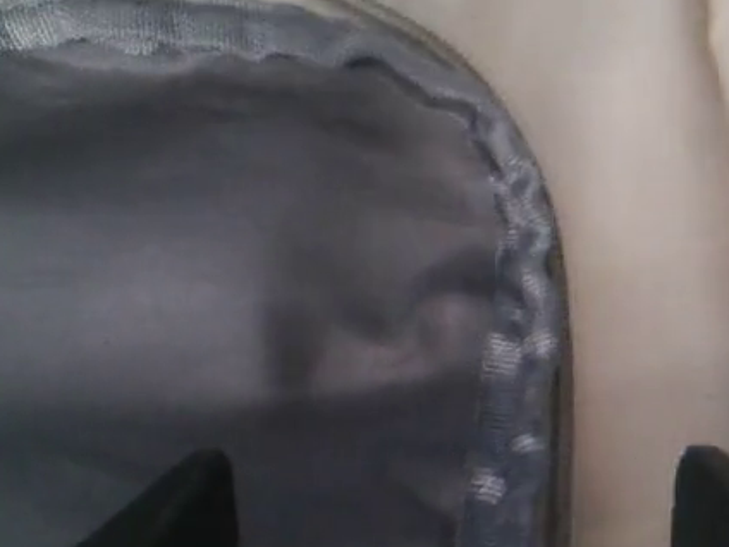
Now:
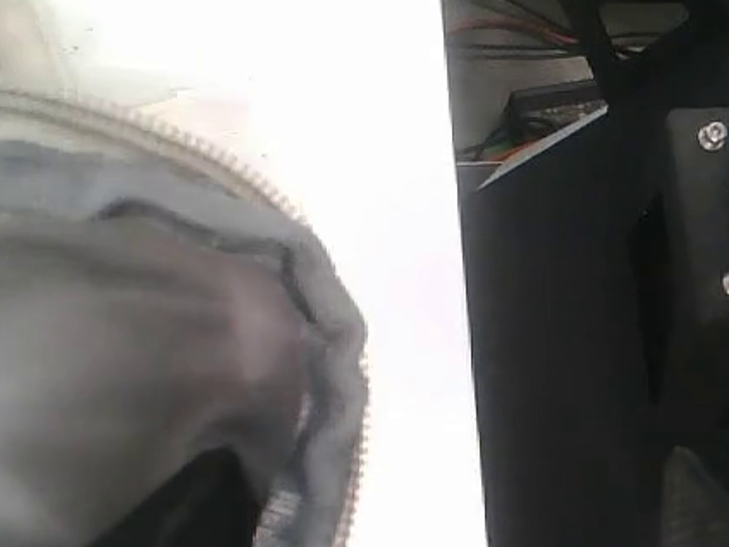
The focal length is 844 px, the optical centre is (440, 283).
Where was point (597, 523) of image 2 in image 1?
out of view
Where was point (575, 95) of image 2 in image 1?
out of view
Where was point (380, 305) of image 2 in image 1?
out of view
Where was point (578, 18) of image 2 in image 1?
out of view
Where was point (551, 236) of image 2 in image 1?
out of view
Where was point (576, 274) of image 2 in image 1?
out of view
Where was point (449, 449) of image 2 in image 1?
out of view
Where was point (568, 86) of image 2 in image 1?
out of view
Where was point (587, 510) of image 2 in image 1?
out of view
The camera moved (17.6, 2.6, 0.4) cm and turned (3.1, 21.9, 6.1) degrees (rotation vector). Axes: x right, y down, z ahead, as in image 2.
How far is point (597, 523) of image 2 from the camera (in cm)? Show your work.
In image 1: out of view, so can't triangulate
Estimated depth ≈ 49.6 cm
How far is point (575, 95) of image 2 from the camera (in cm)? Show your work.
In image 1: out of view, so can't triangulate
Estimated depth ≈ 117.8 cm
